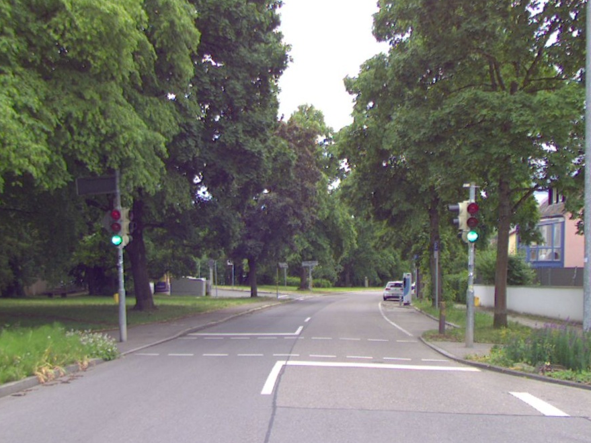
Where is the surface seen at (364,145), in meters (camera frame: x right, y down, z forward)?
(3.17, -3.42, 32.51)

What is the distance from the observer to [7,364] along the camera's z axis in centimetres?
809

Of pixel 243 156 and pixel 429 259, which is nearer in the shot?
pixel 243 156

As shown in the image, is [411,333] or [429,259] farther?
[429,259]

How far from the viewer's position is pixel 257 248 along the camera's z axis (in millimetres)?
43942

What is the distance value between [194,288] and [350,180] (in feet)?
82.8

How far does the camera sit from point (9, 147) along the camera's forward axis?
10739 mm

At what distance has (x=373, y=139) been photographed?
3138 centimetres

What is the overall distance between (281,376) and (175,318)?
14456 millimetres

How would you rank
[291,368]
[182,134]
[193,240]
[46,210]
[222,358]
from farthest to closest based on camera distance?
[193,240], [182,134], [46,210], [222,358], [291,368]

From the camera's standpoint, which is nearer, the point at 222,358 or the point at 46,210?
the point at 222,358

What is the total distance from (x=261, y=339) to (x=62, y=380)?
7.33 meters

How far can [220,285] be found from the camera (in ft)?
226

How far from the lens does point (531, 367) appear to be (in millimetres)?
10663

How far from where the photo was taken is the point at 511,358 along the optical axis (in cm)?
1116

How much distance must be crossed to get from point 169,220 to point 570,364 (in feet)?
60.2

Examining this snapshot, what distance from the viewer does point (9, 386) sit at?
7.82 m

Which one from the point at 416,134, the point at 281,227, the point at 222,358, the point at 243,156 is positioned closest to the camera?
the point at 222,358

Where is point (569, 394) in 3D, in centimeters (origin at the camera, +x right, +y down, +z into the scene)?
(334, 206, 845)

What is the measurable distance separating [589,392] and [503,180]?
10571 mm

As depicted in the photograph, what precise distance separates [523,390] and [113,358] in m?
6.88

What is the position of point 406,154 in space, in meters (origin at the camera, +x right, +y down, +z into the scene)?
(2.74, -1.60, 17.32)

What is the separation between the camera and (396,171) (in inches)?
1370
